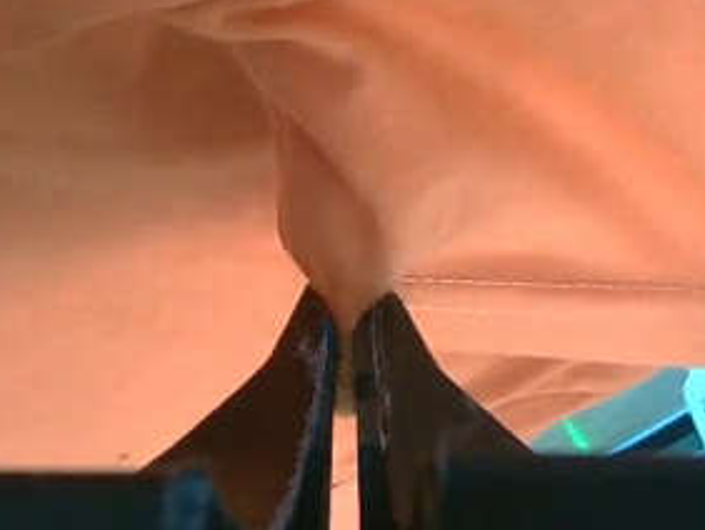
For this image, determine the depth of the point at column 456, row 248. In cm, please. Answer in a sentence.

It's about 16.0 cm away.

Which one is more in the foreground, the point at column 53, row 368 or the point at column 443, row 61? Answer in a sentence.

The point at column 443, row 61 is nearer.

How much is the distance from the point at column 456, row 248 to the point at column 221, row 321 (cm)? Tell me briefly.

approx 4.7 cm

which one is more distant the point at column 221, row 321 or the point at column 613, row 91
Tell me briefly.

The point at column 221, row 321, by depth.

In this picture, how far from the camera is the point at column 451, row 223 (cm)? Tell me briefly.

15.2 cm from the camera.

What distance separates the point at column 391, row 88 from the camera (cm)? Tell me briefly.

Roughly 13.3 cm from the viewpoint.

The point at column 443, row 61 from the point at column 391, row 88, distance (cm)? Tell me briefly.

About 0.9 cm apart.

